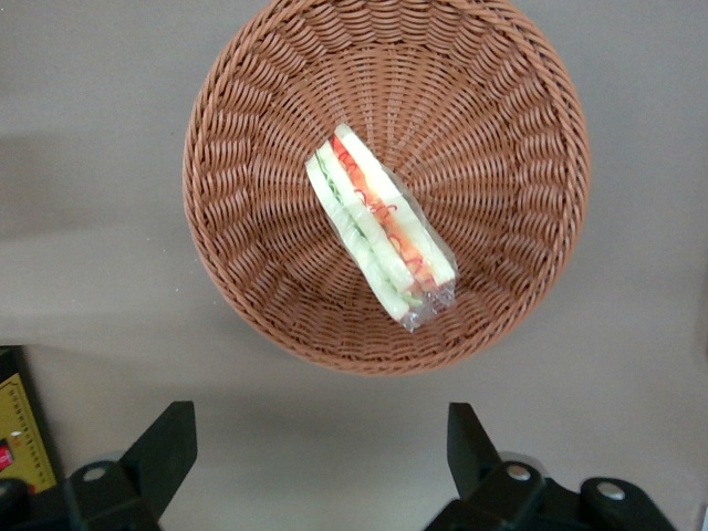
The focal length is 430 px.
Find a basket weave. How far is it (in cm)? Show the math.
Location: (456, 91)
Edges: (184, 187), (587, 187)
Apparent size = 587 − 184 = 403 px
Actual size ≈ 28.9 cm
Distance = focal length × actual size ÷ apparent size = 430 × 28.9 ÷ 403 = 30.8 cm
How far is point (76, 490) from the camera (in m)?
0.098
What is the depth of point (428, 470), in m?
0.454
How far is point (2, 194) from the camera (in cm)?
37.7
